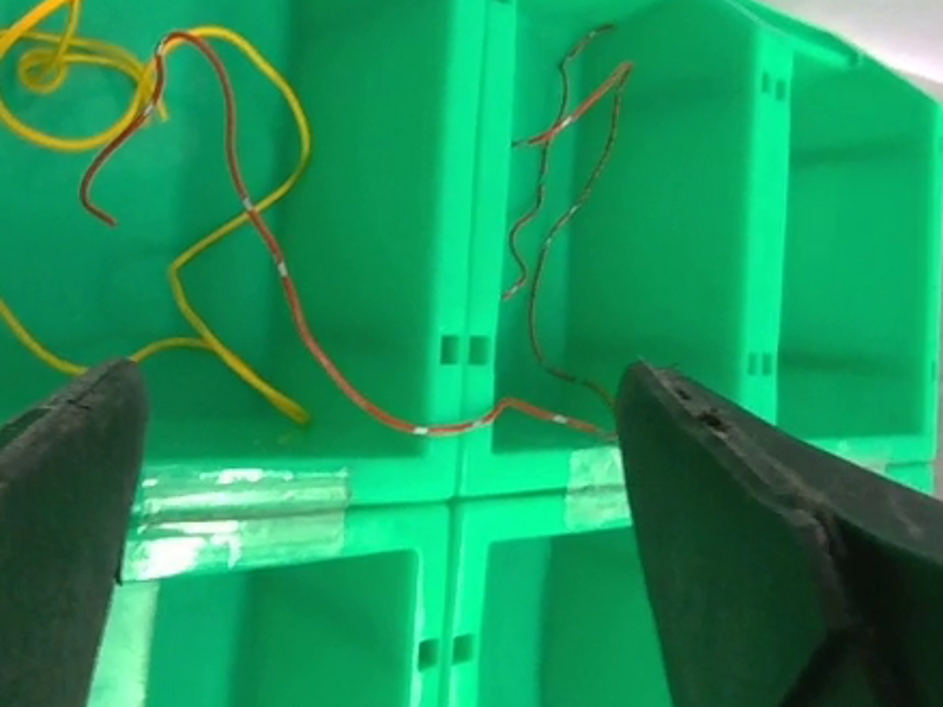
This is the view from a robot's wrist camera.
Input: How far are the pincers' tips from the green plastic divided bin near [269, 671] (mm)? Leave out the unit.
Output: 152
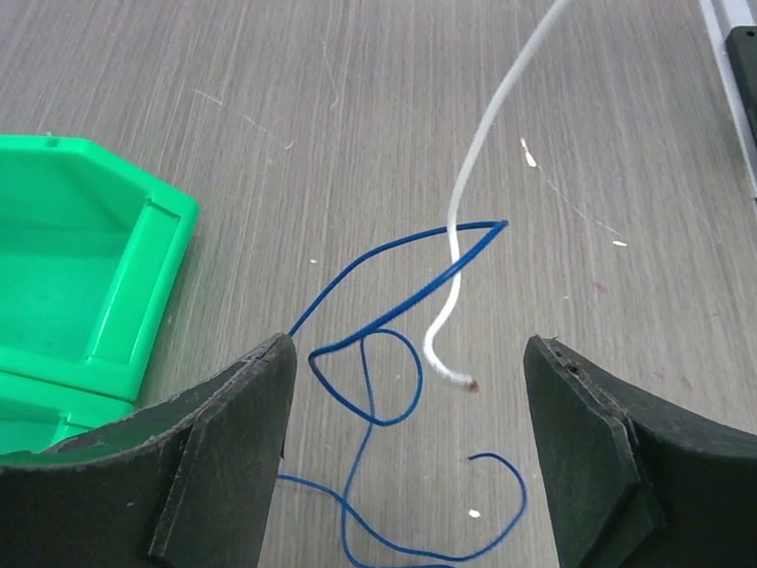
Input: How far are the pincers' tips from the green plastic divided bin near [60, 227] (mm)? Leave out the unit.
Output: 299
